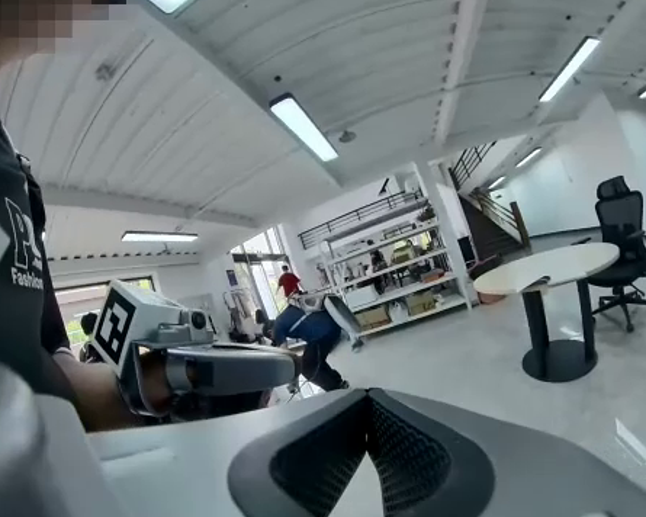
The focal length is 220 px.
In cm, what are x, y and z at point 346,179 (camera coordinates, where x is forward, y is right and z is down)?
(393.9, 38.9, -144.7)

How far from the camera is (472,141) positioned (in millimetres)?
3152

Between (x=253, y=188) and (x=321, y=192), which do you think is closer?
(x=253, y=188)

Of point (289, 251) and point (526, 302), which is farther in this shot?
point (289, 251)

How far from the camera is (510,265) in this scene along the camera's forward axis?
139.7 centimetres

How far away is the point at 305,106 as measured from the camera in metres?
2.133

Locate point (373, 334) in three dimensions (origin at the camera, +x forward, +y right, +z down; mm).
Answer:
(3580, 856, 1324)

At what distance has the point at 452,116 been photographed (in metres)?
2.420

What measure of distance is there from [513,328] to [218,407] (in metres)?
2.560

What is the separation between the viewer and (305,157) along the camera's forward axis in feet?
9.439

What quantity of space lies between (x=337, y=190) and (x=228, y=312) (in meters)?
4.008

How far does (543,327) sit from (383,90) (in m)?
2.788

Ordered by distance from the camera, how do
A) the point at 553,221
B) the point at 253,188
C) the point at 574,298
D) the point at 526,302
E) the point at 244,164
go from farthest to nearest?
the point at 553,221 > the point at 253,188 > the point at 244,164 > the point at 574,298 > the point at 526,302

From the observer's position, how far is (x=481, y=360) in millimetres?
1459

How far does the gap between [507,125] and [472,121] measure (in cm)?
86.0

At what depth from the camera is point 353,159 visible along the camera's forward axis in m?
3.480

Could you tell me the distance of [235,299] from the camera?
5.655 meters

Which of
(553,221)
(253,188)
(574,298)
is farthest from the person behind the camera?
(553,221)

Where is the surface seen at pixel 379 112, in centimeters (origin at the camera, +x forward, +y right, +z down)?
(240.6, 61.0, -179.9)

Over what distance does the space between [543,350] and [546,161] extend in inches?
228.52

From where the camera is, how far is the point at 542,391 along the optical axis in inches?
30.68

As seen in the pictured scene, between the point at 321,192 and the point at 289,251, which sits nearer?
the point at 321,192

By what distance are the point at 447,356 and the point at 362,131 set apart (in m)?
2.985
